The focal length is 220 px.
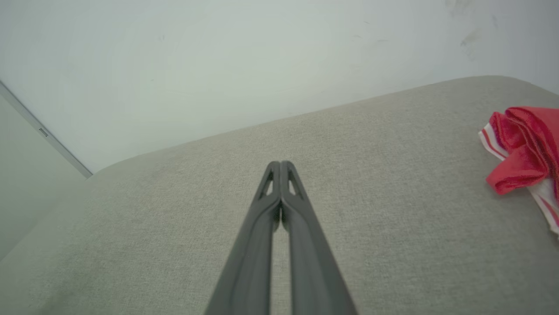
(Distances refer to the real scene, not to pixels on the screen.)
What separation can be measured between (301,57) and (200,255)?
511mm

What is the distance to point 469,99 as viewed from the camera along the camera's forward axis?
12.83 inches

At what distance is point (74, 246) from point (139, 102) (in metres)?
0.514

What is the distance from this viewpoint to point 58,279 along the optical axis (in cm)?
29.0

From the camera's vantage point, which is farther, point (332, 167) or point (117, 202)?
point (117, 202)

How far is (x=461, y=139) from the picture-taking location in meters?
0.263

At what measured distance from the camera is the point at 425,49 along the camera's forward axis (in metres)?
0.506

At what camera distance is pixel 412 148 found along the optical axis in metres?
0.276

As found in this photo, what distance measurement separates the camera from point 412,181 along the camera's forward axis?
0.236 metres

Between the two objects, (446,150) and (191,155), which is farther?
(191,155)

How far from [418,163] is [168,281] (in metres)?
0.323

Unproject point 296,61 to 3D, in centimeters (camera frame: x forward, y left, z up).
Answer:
(56.6, -4.9, 25.1)

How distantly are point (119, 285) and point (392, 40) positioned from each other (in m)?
0.694

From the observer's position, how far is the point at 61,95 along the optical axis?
0.742m

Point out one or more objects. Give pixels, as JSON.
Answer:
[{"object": "garment", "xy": [522, 149]}]

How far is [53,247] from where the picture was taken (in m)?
0.355

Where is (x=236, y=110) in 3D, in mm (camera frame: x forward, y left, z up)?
(677, 133, 142)

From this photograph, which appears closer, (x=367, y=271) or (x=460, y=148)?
(x=367, y=271)
